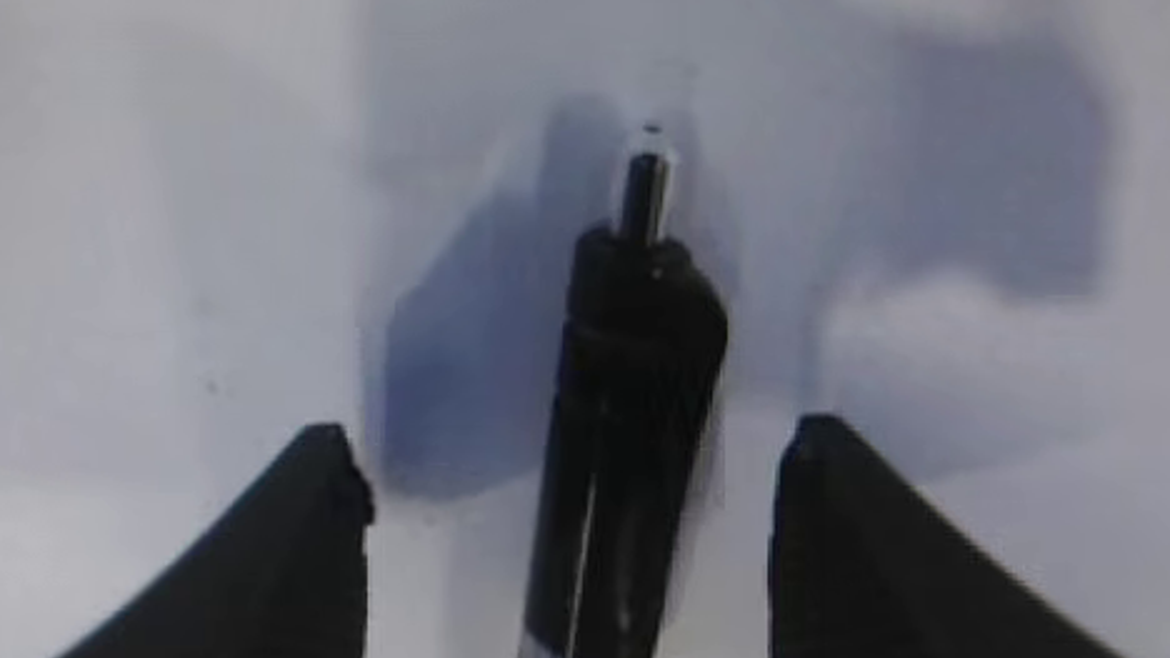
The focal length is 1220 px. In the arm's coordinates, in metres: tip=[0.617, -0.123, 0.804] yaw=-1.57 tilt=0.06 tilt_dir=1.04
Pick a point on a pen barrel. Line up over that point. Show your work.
Pen barrel: at (616, 474)
Going straight down, the gripper lands at: (558, 455)
Error right in the image: about 0.006 m
Error up in the image: about -0.002 m
Image right, in the arm's axes = (cos(yaw), sin(yaw)) = (cos(-1.57), sin(-1.57)) = (0.001, -1.000)
Image up, in the arm's axes = (-sin(yaw), cos(yaw)) = (1.000, 0.001)
Move = error right * image right + error up * image up = 0.006 * (0.001, -1.000) + (-0.002) * (1.000, 0.001) = (-0.002, -0.006) m
New position = tip + move = (0.617, -0.123) + (-0.002, -0.006) = (0.615, -0.129) m
Distance to move = sqrt((-0.002)^2 + (-0.006)^2) = 0.006 m
Lined up before moving (within 0.02 m)? 0.006 < 0.02, so yes
